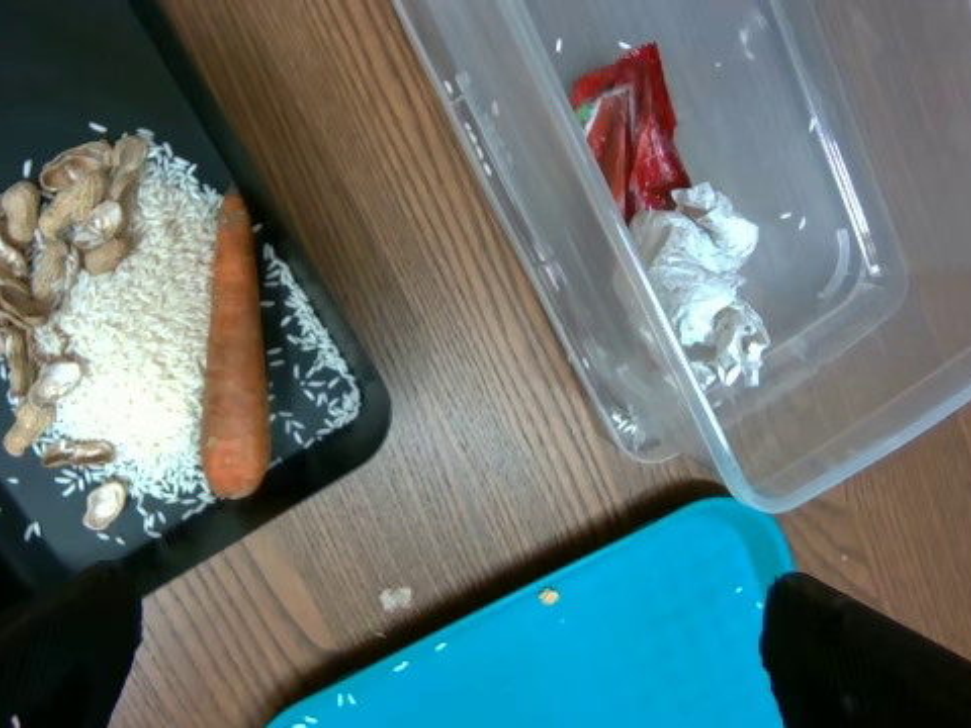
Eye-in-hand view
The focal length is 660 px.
Input: The carrot @ (237, 431) sideways from the fingers: how far?
Output: I need to move sideways to line up with the carrot @ (237, 431), and the move is 3.4 in left.
Input: Which is the closer one to the gripper tips, the teal tray @ (628, 656) or the red wrapper @ (620, 92)?
Output: Weighing the teal tray @ (628, 656) against the red wrapper @ (620, 92), the one closer to the hand is the red wrapper.
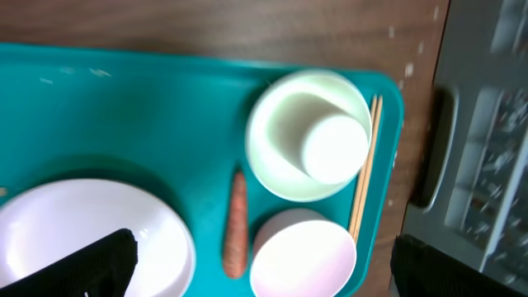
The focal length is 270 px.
Input: The smaller plate @ (63, 214) sideways from the fingers: how far?
Output: I need to move sideways to line up with the smaller plate @ (63, 214), and the move is 7.5 in left.
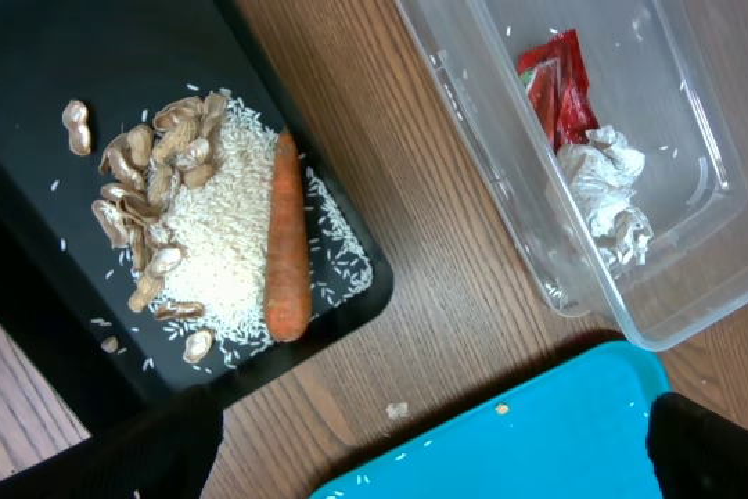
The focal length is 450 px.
Input: The carrot @ (288, 293) sideways from the fingers: how far?
Output: I need to move sideways to line up with the carrot @ (288, 293), and the move is 3.4 in left.
